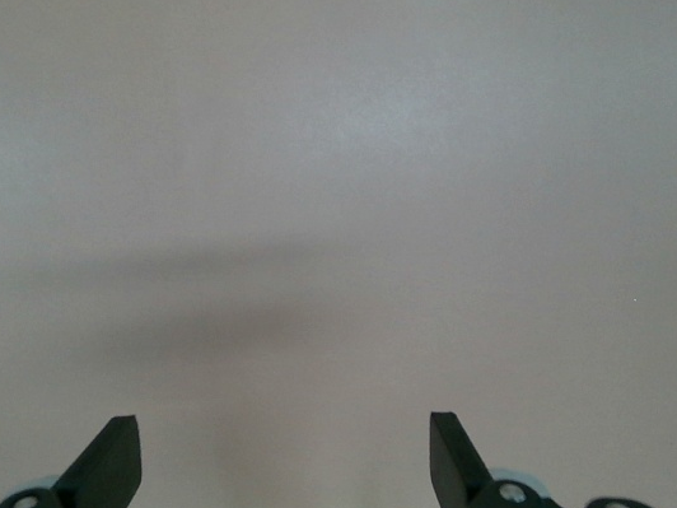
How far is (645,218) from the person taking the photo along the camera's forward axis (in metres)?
0.639

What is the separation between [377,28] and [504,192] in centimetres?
25.6

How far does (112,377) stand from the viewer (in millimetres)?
651

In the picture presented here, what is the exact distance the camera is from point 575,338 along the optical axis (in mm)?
664

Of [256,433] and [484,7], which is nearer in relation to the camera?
[484,7]

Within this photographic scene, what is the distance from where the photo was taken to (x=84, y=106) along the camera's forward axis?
589mm

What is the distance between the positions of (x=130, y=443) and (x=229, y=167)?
19.67 inches

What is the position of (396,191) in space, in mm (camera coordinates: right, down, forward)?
(72, -79, 622)

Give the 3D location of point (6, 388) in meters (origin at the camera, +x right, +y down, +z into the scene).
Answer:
(-0.450, 0.183, 0.648)

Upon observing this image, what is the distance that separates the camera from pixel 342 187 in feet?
2.028

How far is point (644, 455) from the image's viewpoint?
0.697m

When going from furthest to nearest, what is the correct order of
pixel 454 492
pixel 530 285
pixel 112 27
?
pixel 530 285 > pixel 112 27 > pixel 454 492

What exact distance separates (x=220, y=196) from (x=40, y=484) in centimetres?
48.5

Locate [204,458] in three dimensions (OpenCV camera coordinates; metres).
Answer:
(-0.186, 0.283, 0.676)

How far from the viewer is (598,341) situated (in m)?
0.666

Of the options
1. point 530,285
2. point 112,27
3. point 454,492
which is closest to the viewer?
point 454,492

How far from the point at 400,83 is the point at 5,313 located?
1.940 feet

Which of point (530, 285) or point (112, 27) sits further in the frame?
point (530, 285)

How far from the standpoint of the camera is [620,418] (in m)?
0.686

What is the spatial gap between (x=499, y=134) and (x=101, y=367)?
59.9 centimetres

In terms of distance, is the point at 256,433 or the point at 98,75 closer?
the point at 98,75

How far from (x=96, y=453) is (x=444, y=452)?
90 millimetres

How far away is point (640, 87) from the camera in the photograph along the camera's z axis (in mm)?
610
